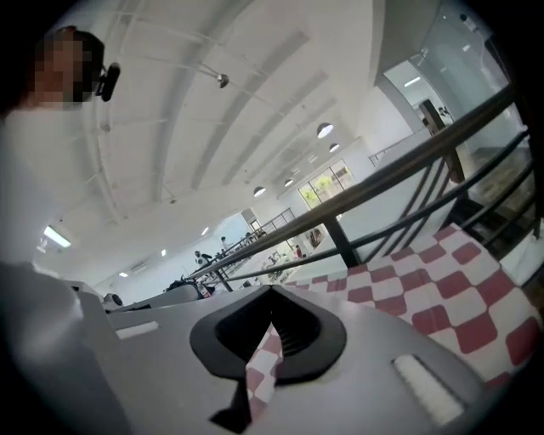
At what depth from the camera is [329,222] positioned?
1.739 feet

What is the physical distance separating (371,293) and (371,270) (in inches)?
4.25

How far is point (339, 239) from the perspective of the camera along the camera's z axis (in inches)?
20.77

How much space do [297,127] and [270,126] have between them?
114.7 centimetres

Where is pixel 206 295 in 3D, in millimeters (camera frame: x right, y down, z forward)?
(-659, 746, 1086)

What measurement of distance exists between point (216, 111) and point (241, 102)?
620 millimetres

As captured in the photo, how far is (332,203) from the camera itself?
50.0 centimetres

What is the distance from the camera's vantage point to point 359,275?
0.41 m

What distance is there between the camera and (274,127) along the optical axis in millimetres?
3648

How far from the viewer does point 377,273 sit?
0.35 meters

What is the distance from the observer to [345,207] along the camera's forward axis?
0.48m

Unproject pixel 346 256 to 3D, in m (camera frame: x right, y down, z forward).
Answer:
(0.336, 0.164, 0.528)

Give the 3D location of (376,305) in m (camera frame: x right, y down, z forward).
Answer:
(0.290, 0.239, 0.261)

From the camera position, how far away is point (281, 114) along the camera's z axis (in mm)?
3250

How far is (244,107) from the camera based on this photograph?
93.73 inches
